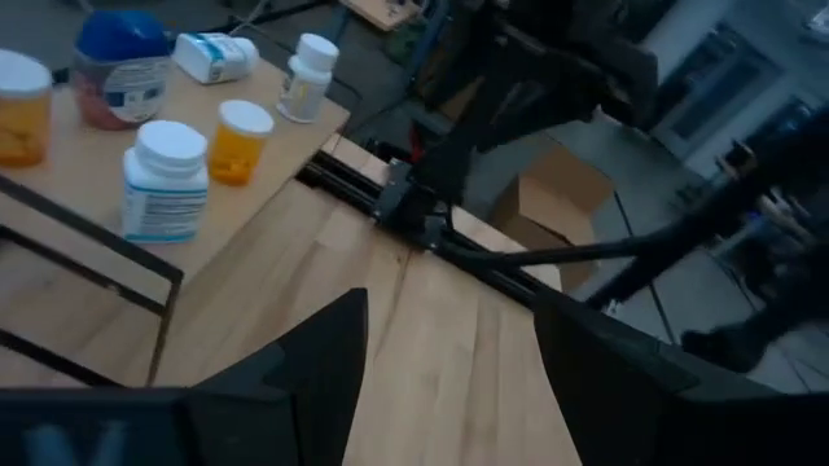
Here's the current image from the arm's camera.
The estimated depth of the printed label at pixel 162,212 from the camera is 285 mm.
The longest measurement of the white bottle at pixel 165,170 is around 87 mm.
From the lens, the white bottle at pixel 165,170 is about 264 mm away.
